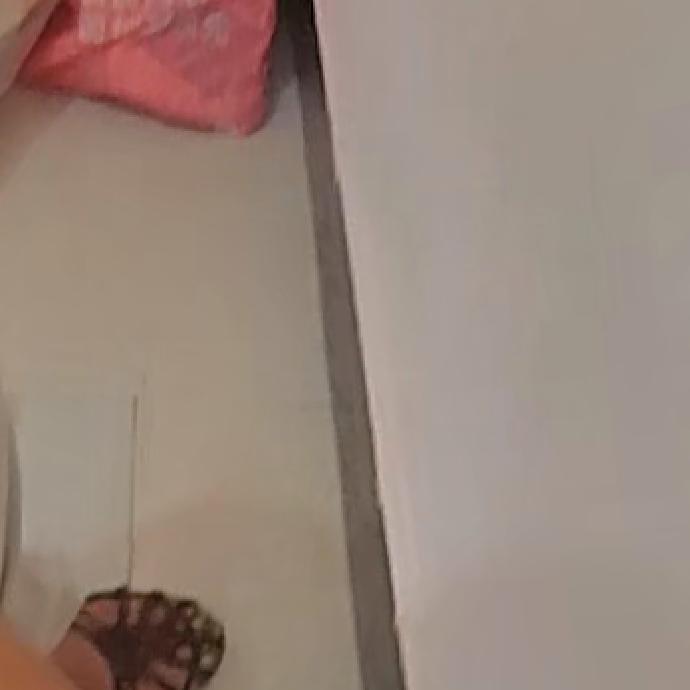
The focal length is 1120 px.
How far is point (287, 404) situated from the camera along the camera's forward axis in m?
0.90

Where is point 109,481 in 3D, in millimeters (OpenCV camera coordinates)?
(-184, 105, 861)

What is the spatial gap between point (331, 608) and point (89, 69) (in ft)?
1.74

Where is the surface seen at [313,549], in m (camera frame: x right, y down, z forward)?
(-0.025, 0.146, 0.822)

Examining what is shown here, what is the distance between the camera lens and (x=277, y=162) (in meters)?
1.05

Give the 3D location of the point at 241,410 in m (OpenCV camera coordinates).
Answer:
(-0.085, 0.052, 0.903)

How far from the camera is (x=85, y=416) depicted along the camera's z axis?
0.87 meters

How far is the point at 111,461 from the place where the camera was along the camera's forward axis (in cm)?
86.2

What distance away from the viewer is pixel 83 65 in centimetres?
99.9

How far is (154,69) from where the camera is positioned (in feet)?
3.30

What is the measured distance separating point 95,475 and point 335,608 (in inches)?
8.45

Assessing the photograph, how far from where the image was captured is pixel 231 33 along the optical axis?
40.88 inches

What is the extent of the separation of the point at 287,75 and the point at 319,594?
1.650ft

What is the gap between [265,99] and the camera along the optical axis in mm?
1066

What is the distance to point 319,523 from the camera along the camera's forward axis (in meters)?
0.84
